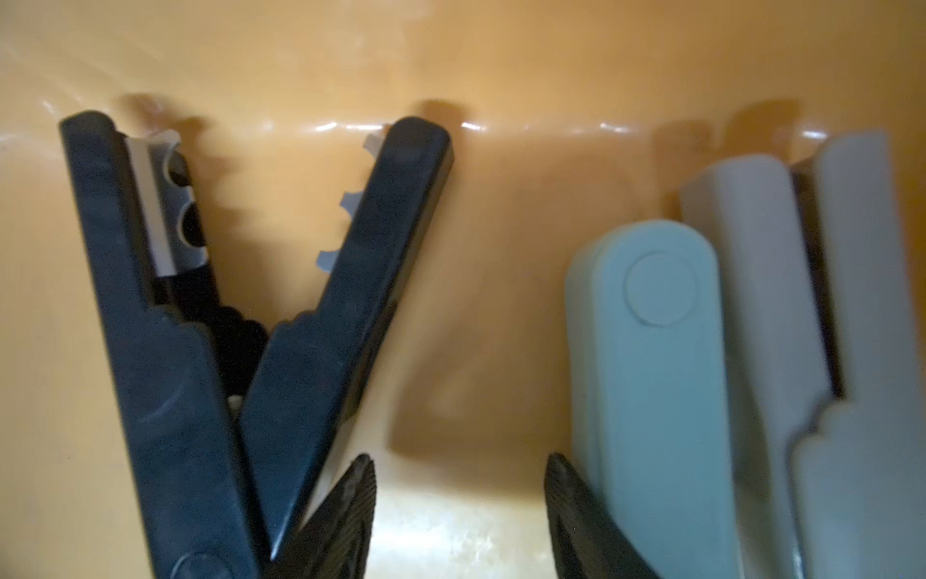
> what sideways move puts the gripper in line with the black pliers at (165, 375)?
left: 79 mm
